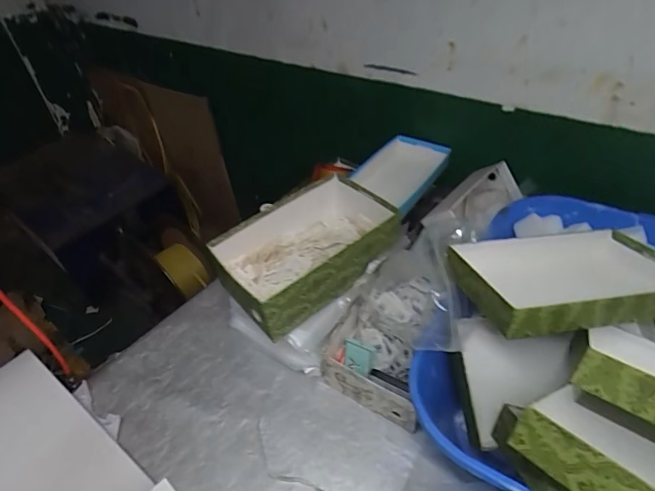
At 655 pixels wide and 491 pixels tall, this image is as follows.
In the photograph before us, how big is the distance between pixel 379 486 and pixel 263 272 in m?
0.403

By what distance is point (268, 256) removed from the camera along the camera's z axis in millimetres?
798

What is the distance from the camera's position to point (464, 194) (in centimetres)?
86.7

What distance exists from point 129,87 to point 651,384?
7.351ft

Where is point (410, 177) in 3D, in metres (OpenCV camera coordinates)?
(0.200, -0.166, 1.033)

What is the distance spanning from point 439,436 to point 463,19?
0.734m

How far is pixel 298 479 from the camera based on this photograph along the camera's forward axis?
666 mm

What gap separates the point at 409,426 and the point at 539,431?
0.323m

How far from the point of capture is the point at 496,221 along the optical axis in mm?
857

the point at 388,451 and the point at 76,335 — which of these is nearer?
the point at 388,451

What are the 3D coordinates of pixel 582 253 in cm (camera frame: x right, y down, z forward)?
(40.5, 1.4, 69.1)

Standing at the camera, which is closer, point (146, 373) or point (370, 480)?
point (370, 480)

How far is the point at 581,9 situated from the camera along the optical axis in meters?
0.687

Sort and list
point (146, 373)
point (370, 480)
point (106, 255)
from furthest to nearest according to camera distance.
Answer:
point (106, 255), point (146, 373), point (370, 480)

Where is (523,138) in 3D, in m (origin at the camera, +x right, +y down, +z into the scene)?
(0.416, -0.229, 0.918)

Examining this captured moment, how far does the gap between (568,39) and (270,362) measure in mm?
786

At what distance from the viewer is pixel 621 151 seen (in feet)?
2.779

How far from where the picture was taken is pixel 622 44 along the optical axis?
69.9cm

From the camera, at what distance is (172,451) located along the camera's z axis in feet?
2.309

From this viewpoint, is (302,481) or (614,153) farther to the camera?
(614,153)

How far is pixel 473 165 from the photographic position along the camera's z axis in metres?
1.033

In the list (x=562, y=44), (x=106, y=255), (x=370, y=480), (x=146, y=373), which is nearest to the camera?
(x=370, y=480)

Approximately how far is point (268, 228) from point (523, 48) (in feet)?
1.937
